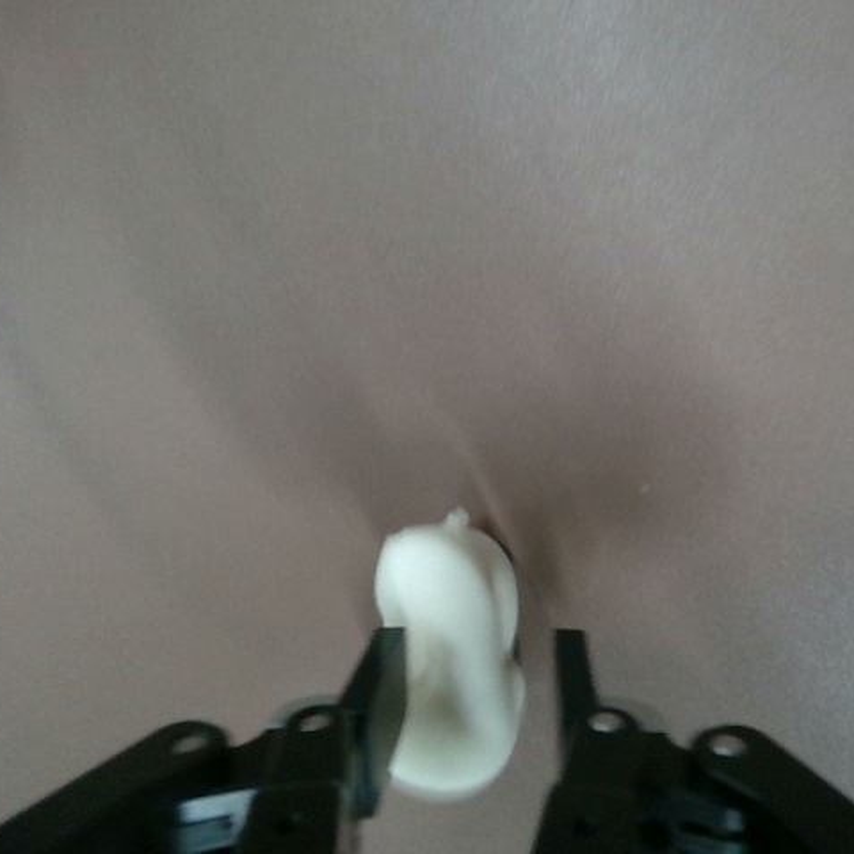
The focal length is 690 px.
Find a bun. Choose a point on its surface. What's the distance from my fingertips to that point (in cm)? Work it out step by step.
Where the fingertips would meet: at (476, 695), depth ~ 16.4 cm
Bun: at (452, 660), depth ~ 15.2 cm
Ahead = object depth - fingertip depth = 15.2 - 16.4 = -1.2 cm
Right of the fingertips ~ -0.4 cm
Down from the fingertips ~ -1.2 cm
Straight-line distance = sqrt(ahead**2 + right**2 + down**2) = sqrt((-1.2)**2 + (-0.4)**2 + (-1.2)**2) = 1.7 cm
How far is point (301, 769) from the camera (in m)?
0.10
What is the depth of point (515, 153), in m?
0.17
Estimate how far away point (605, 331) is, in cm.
17.1
